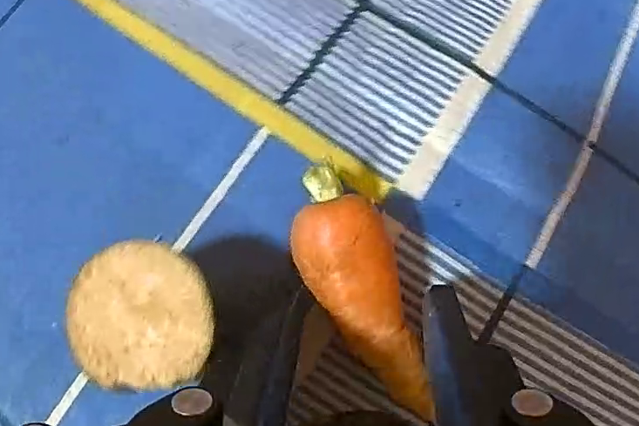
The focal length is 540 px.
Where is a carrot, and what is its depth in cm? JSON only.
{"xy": [339, 243], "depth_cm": 11.7}
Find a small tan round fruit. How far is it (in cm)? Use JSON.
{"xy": [141, 321], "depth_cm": 9.5}
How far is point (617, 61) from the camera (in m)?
0.159
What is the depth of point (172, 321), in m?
0.096
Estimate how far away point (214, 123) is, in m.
0.137
